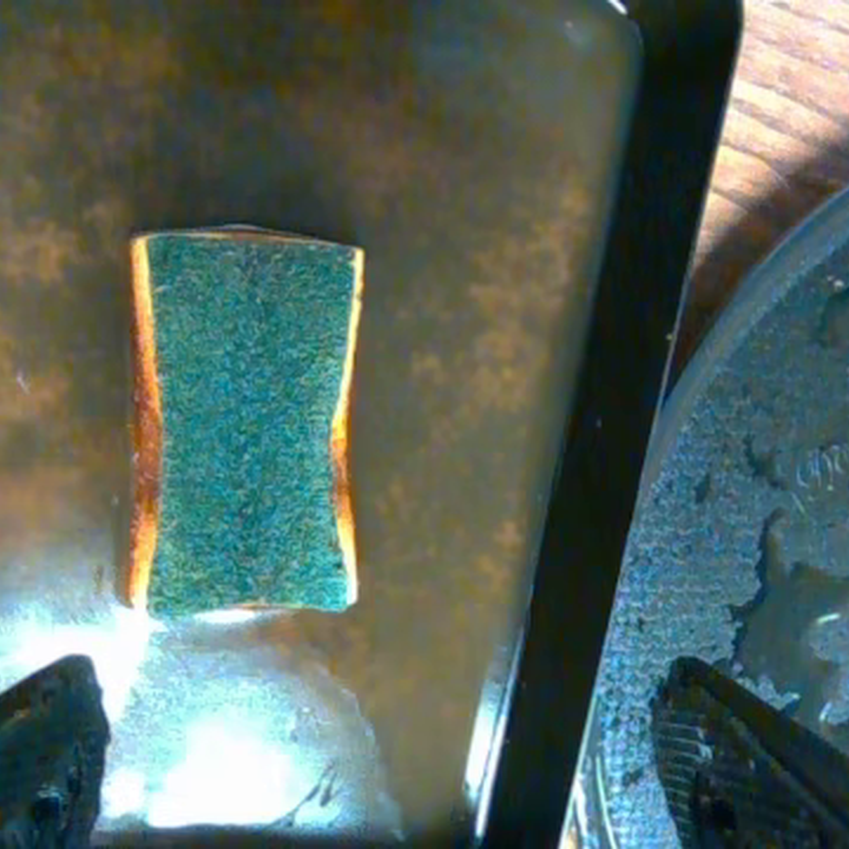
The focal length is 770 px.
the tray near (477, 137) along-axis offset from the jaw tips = 15.0cm.
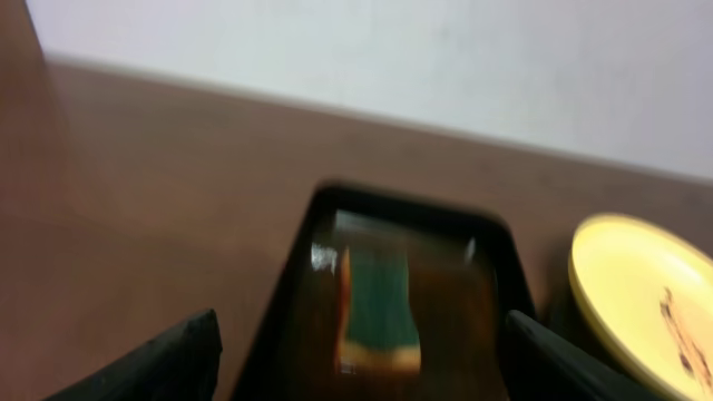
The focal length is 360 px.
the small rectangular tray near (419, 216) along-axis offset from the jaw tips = 24.6cm.
